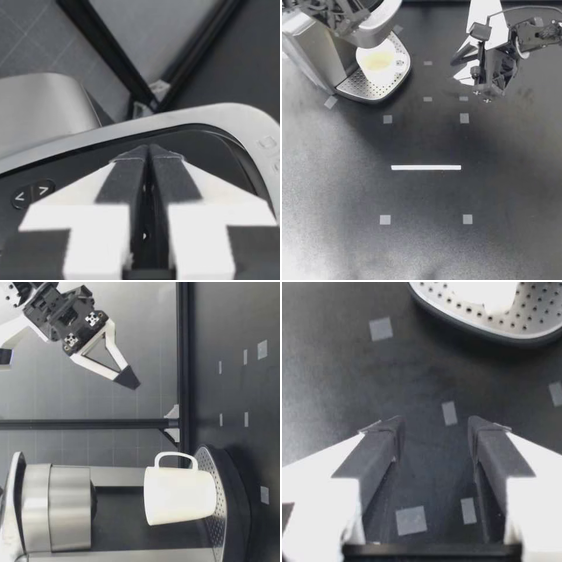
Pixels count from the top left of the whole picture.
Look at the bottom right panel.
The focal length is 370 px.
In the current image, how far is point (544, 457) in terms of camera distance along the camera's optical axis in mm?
80

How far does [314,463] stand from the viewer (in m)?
0.082

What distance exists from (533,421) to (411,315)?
0.465 feet

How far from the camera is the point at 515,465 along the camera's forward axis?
3.01 inches

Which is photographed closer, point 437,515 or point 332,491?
point 332,491

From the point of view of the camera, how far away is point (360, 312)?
0.342 m

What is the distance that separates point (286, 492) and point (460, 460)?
237mm

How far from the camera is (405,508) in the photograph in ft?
0.964

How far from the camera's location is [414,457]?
30.3cm

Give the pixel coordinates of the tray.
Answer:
(551, 308)

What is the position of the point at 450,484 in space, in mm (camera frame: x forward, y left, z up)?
(294, -22, -49)

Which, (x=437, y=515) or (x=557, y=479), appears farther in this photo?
(x=437, y=515)

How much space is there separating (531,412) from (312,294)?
8.99 inches

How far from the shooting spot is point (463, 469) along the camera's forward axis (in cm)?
29.6

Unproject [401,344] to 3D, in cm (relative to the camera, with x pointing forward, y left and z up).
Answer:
(32.9, 1.8, 6.8)

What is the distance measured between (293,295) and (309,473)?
323 millimetres

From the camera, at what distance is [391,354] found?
0.328 meters

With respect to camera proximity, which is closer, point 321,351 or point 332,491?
point 332,491
